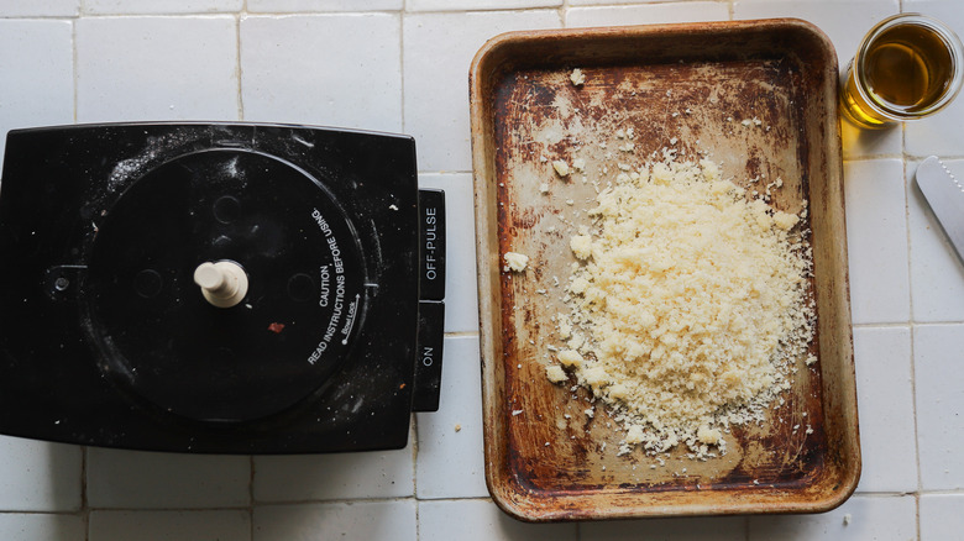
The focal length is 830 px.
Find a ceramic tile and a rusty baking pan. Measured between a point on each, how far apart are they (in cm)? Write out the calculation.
Ceramic tile: pixel (885, 409), depth ≈ 55.4 cm
Rusty baking pan: pixel (515, 213), depth ≈ 54.7 cm
Offset in the image plane ≈ 27.8 cm
Depth offset = 55.4 - 54.7 = 0.7 cm
Straight-line distance = √(offset in the image plane² + depth offset²) = √(27.8² + 0.7²) = 27.8 cm
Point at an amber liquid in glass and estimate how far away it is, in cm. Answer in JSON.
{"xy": [899, 74], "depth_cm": 53.9}
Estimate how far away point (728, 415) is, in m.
0.54
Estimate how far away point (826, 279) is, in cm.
53.6
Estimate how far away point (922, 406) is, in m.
0.55
